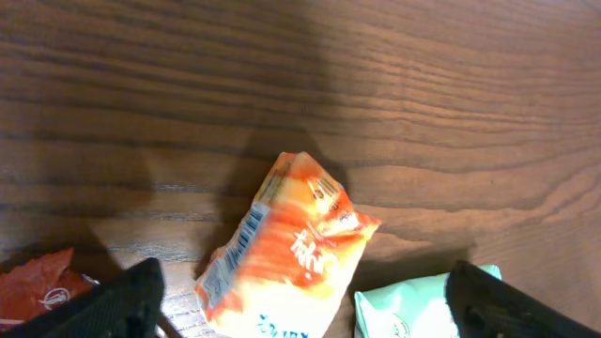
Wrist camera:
Roughly how far is the spot at pixel column 379, row 110 from the spot at pixel column 323, row 101 in the actual scene?
Answer:
3.8 centimetres.
What depth would a depth sensor at the camera report for the spot at pixel column 179, row 243?
Answer:
12.7 centimetres.
Say the depth of the spot at pixel column 439, row 173.
Answer:
20.2 centimetres.
How far from the camera would you say the spot at pixel column 177, row 154 is?
Answer:
12.5 centimetres.
For this photo, is the spot at pixel column 21, row 16 or the spot at pixel column 379, row 110 closer to the camera?
Answer:
The spot at pixel column 21, row 16.
